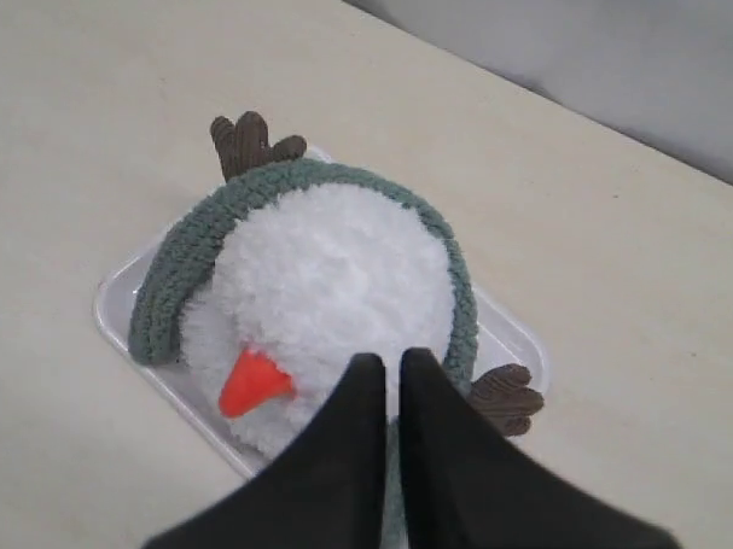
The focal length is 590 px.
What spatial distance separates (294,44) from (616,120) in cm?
28.1

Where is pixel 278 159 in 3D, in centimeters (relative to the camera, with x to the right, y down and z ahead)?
(-4.3, -5.6, 28.7)

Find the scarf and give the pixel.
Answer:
(178,262)

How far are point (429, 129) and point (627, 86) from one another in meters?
0.161

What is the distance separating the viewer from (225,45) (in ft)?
1.571

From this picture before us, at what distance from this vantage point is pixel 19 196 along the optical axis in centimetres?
40.6

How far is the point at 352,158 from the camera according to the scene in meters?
0.459

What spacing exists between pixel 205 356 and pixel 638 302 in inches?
12.80

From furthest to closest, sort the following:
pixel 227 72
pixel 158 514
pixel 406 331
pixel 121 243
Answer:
pixel 227 72 → pixel 121 243 → pixel 158 514 → pixel 406 331

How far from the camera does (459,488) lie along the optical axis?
68mm

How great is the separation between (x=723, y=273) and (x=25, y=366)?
505mm

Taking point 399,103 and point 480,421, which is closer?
point 480,421

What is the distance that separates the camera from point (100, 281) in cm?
39.5

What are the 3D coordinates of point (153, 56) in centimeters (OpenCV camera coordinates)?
(-16.6, -17.1, 46.4)

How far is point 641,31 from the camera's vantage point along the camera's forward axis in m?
0.427

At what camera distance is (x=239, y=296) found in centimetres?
23.0

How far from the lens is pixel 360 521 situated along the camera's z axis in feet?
0.202

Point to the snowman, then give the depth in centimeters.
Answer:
(327, 280), 21.9 centimeters

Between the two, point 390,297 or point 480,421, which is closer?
point 480,421
